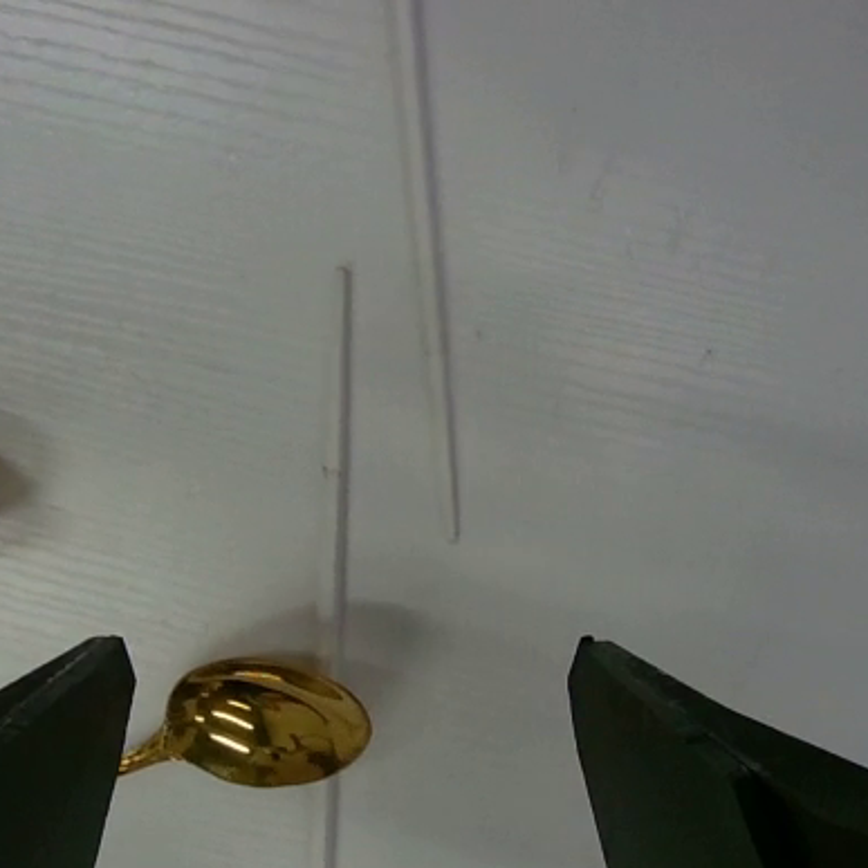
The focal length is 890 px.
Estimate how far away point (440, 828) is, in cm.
26.1
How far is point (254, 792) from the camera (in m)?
0.262
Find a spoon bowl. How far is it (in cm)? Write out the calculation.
Location: (265, 723)
Opposite edges: (166, 712), (371, 734)
Size in pixels = sqrt((371 - 166)^2 + (734 - 712)^2) = 206 px
True size ≈ 5.7 cm
Distance = focal length * true size / size in pixels = 890 * 5.7 / 206 = 24.6 cm
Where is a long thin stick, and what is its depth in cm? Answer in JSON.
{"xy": [434, 259], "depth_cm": 21.1}
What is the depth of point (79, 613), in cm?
24.8
